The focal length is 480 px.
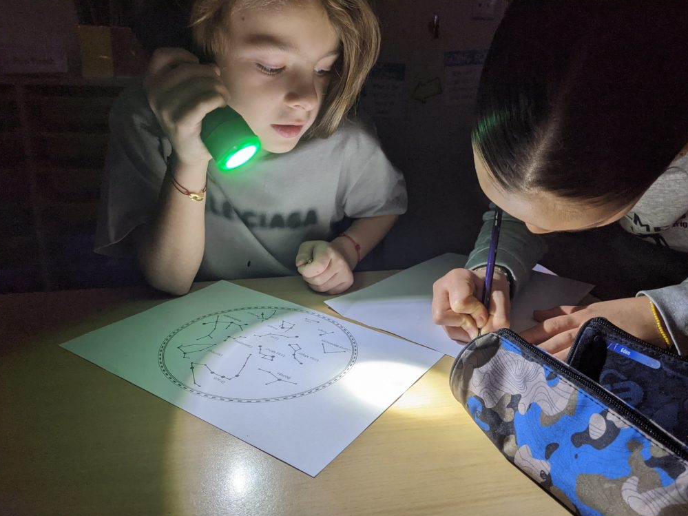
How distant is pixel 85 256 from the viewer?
0.65 metres

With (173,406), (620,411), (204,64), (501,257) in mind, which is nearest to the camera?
(620,411)

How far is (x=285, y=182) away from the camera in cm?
72

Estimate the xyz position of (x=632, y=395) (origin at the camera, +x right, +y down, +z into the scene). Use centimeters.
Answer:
(26, 12, 43)

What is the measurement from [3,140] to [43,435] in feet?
1.20

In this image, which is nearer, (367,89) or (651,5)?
(651,5)

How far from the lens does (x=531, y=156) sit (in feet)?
1.26

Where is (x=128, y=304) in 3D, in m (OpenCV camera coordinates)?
(-0.29, 0.06, 0.65)

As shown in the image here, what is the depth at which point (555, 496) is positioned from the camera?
0.36m

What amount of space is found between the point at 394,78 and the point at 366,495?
54 cm

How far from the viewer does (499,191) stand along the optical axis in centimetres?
45

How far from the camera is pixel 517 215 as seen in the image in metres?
0.46

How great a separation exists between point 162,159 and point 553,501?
555 mm

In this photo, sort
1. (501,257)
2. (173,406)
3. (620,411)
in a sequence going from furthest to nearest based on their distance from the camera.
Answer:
(501,257) > (173,406) > (620,411)

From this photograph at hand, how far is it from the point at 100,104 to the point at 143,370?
321 mm

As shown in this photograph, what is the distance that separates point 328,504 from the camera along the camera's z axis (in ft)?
1.15

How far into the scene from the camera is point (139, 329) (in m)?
0.58

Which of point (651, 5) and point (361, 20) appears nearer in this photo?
point (651, 5)

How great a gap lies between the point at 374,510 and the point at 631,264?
0.55 meters

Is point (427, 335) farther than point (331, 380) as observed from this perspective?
Yes

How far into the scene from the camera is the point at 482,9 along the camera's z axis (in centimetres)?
64

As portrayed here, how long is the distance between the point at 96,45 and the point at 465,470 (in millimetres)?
587

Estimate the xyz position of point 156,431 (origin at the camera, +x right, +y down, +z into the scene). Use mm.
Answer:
(-162, 150, 417)
